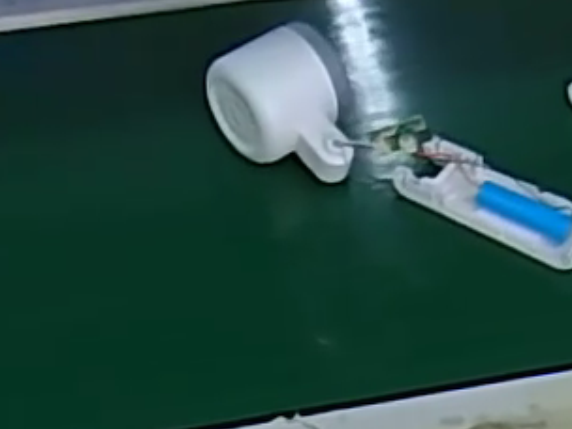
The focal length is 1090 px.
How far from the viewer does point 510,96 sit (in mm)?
589

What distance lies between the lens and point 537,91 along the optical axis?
592mm

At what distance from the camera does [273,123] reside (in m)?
0.548

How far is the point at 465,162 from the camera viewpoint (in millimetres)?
552

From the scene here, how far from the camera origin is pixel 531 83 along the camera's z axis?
0.595 m

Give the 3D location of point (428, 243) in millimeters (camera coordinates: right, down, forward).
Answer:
(72, 15, 552)

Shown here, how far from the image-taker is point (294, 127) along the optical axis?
1.797 ft

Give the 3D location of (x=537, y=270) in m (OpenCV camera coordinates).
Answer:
(0.123, 0.027, 0.528)

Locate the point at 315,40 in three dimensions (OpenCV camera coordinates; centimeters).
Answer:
(1.5, -8.8, 55.6)

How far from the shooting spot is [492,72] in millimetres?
598

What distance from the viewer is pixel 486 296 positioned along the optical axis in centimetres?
54.4

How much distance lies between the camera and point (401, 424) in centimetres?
45.5
